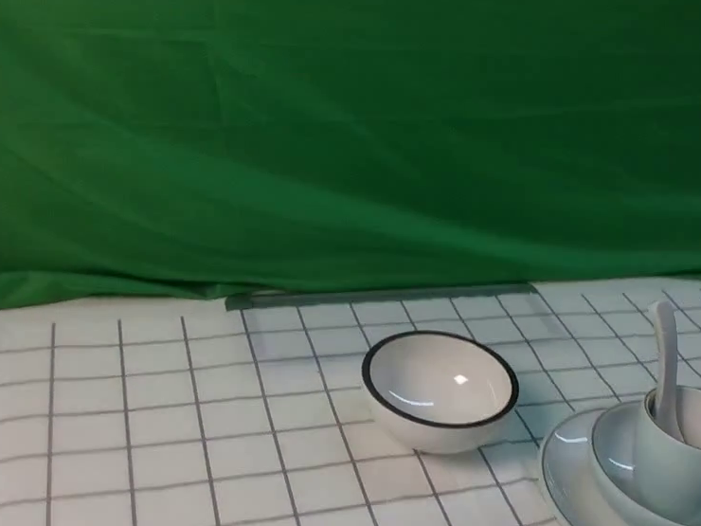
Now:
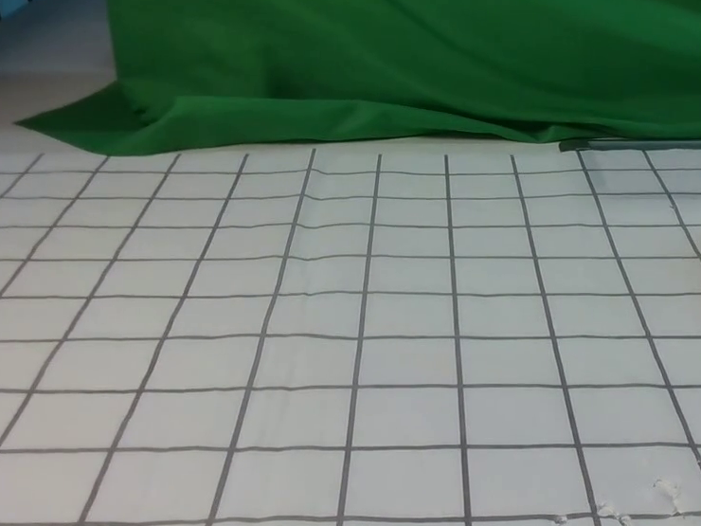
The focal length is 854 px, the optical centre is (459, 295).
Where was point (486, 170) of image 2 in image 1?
[158, 337]
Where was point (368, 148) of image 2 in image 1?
[42, 315]
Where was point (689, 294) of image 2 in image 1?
[328, 465]
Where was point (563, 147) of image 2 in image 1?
[228, 305]
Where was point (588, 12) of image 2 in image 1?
[245, 197]
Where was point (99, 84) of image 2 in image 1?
out of view
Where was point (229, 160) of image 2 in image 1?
out of view
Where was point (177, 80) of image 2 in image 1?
out of view
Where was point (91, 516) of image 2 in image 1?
out of view
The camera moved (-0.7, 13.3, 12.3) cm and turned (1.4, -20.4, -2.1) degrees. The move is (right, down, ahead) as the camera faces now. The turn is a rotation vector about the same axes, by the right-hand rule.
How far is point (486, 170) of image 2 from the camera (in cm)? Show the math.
In image 1: (158, 337)
Lens distortion: small
Without the rotation = (158, 337) rotated by (-1.4, 20.4, 2.1) degrees = (472, 350)
Parallax in y = 350 − 170 = 180 px
Pixels from centre = 350 − 295 = 55 px
Depth = (focal length × move down − pixels from centre × move ahead) / parallax = (854 × 13.3 − 55 × 12.3) / 180 = (11358.2 − 676.5) / 180 = 10681.7 / 180 = 59.3 cm
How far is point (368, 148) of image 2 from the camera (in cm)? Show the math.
In image 1: (42, 315)
Lens distortion: small
Without the rotation = (42, 315) rotated by (-1.4, 20.4, 2.1) degrees = (374, 325)
Parallax in y = 325 − 148 = 177 px
Pixels from centre = 325 − 295 = 30 px
Depth = (focal length × move down − pixels from centre × move ahead) / parallax = (854 × 13.3 − 30 × 12.3) / 177 = (11358.2 − 369) / 177 = 10989.2 / 177 = 62.1 cm
